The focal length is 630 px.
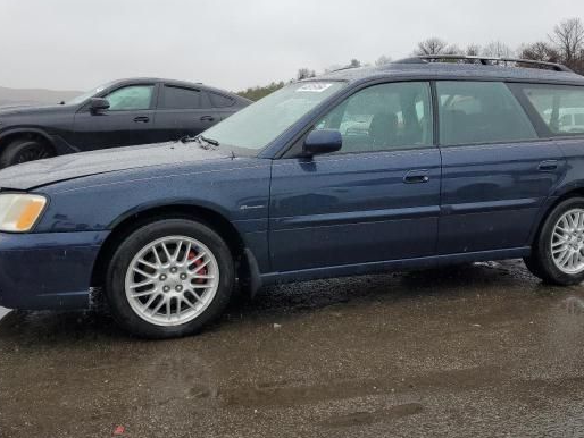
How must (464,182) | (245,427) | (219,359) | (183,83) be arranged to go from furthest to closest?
1. (183,83)
2. (464,182)
3. (219,359)
4. (245,427)

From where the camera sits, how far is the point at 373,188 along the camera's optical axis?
392 cm

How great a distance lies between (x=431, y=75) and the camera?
4.35 metres

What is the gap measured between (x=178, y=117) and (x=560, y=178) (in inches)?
224

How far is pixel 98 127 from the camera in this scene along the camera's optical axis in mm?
8449

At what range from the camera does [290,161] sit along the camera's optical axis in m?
3.80

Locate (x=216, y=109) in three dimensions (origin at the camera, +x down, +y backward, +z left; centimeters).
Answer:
(-158, -911, 109)

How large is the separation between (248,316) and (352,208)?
0.96m

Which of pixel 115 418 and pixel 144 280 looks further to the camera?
pixel 144 280

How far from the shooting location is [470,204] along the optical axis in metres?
4.19

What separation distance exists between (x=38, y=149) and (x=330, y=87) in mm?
5561

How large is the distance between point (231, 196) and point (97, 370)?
1170mm

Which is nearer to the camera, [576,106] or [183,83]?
[576,106]

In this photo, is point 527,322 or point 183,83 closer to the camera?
point 527,322

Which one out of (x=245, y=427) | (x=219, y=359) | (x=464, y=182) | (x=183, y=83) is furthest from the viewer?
(x=183, y=83)

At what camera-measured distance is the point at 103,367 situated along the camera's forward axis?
3275mm

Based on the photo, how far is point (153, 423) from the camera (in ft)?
8.89

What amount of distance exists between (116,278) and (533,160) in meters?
2.89

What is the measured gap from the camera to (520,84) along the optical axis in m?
4.62

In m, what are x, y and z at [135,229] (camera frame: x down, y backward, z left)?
(0.06, -3.56, 0.87)

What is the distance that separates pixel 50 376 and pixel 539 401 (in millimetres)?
2351

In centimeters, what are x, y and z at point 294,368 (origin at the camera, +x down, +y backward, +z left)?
(77, -327, -2)

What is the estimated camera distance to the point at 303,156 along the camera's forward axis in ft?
12.6
